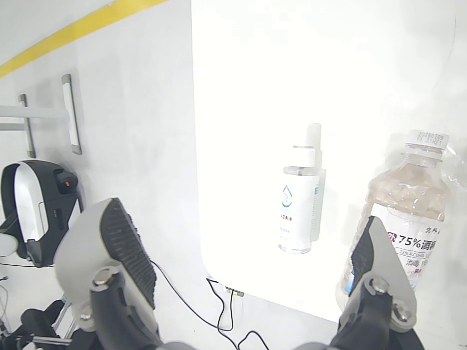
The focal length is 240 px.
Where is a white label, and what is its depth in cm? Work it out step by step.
Location: (298, 188)
Opposite edges: (296, 249), (300, 175)
Size in pixels = √((300 - 296)² + (249 - 175)²) = 74 px
True size ≈ 8.0 cm
Depth = focal length × true size / size in pixels = 240 × 8.0 / 74 = 25.9 cm
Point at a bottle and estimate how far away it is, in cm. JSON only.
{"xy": [407, 196], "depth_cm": 18.9}
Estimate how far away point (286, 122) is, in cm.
27.2
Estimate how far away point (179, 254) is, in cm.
129.4
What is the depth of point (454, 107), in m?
0.200
